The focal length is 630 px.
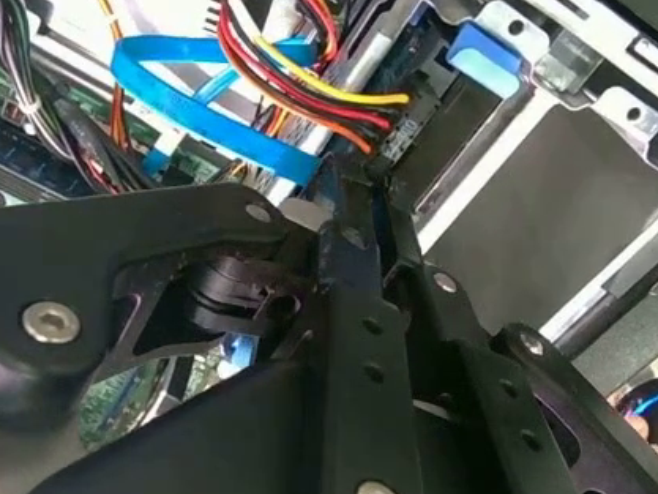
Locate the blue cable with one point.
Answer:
(194, 100)

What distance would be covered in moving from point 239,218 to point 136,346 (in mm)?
27

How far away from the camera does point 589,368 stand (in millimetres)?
166

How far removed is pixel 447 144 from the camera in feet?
0.51

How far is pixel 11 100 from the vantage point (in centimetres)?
29.1

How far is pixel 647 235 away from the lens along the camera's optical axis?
5.98 inches

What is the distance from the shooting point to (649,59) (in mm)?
128

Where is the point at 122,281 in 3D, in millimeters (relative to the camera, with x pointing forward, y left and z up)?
(85, 28, -5)

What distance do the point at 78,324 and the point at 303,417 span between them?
29 mm

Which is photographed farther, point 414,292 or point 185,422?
point 414,292

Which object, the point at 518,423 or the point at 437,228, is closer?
the point at 518,423

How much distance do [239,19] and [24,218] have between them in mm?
88

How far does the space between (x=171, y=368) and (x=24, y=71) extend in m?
0.16

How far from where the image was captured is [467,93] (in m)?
0.15

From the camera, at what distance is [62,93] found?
0.23 meters

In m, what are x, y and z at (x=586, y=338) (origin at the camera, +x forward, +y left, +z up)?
(0.163, -0.067, -0.024)

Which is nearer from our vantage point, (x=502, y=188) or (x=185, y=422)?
(x=185, y=422)

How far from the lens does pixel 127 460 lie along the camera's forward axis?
6.3 centimetres
